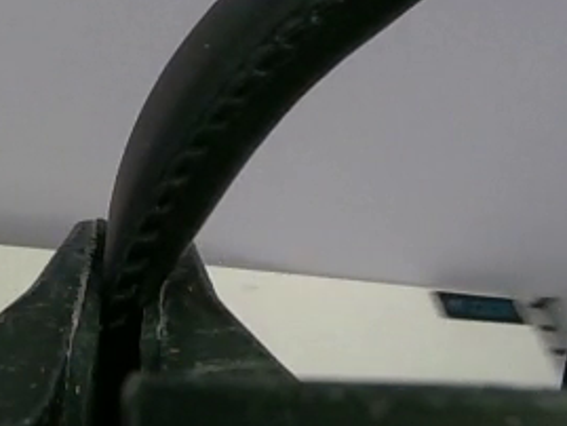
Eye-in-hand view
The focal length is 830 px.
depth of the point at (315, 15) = 9.9 centimetres.
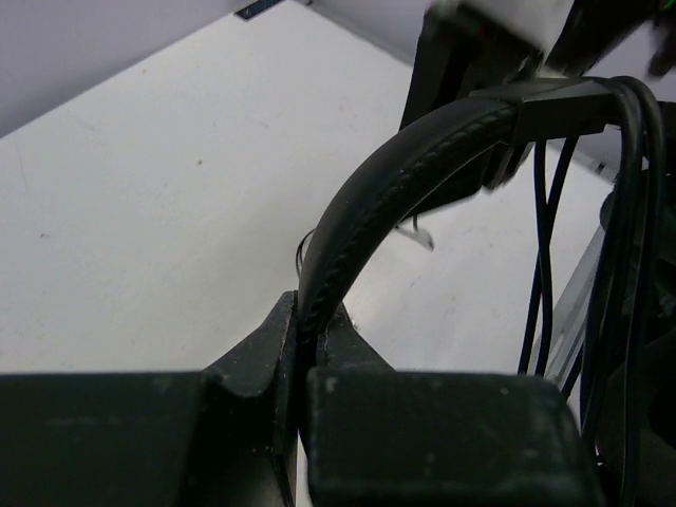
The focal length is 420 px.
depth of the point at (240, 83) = 65.8 centimetres.
